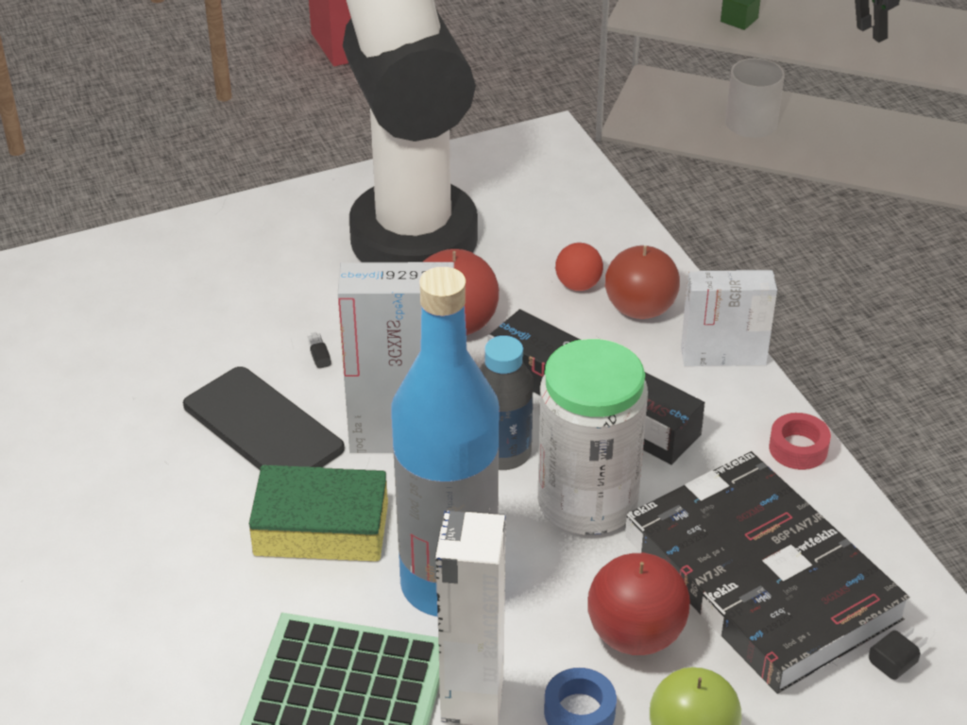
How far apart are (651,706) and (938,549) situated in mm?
1224

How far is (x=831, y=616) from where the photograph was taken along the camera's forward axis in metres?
1.286

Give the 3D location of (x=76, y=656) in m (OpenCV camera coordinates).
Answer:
(-0.303, 0.219, 1.293)

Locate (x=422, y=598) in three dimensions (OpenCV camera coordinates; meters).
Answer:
(-0.046, 0.178, 1.312)

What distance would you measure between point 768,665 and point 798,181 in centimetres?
179.7

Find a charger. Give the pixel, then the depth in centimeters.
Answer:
[895,653], 127.1 centimeters

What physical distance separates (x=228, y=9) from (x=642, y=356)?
2046 mm

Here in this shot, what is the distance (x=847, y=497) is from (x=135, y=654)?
1.897 feet

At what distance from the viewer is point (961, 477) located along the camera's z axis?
7.987 ft

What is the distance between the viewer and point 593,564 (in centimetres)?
135.9

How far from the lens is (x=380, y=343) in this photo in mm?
1367

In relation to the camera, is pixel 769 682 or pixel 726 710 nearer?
pixel 726 710

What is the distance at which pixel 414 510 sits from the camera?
1.251 meters

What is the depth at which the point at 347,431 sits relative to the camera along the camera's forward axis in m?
1.433

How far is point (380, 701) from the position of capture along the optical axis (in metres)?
1.242

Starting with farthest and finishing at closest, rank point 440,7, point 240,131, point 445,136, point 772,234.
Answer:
point 440,7 → point 240,131 → point 772,234 → point 445,136

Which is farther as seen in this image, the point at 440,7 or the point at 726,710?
the point at 440,7

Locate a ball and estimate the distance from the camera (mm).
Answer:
[579,266], 1575 mm

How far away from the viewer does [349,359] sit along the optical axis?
1.378m
